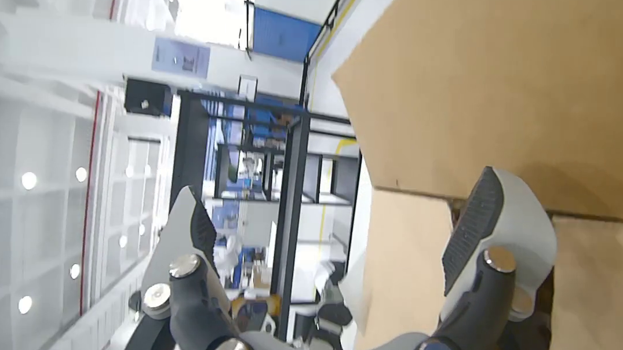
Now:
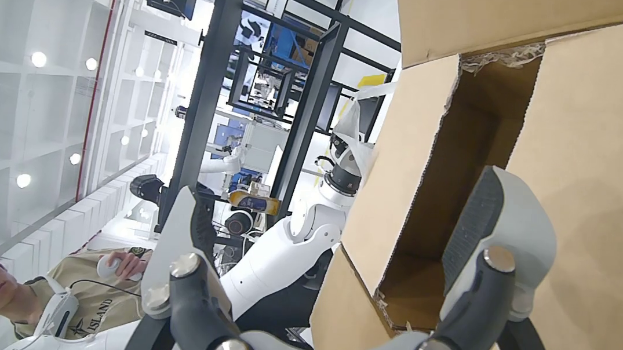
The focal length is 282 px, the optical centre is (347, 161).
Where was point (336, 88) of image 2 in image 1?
[316, 158]
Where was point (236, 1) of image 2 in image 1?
[198, 117]
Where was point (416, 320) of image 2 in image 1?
out of view
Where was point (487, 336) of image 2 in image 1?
on the gripper
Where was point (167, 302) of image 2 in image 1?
on the gripper
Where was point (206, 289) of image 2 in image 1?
on the gripper
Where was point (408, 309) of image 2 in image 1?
out of view
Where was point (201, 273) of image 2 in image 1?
on the gripper
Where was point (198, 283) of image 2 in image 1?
on the gripper
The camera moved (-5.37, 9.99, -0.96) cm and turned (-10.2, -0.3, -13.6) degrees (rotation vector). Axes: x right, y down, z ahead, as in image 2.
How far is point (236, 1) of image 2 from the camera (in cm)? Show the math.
Match in image 1: (198, 117)
Lens distortion: too large to triangulate
Depth ≈ 83.4 cm
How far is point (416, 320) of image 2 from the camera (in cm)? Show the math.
Match in image 1: out of view, so can't triangulate
Depth ≈ 24.0 cm
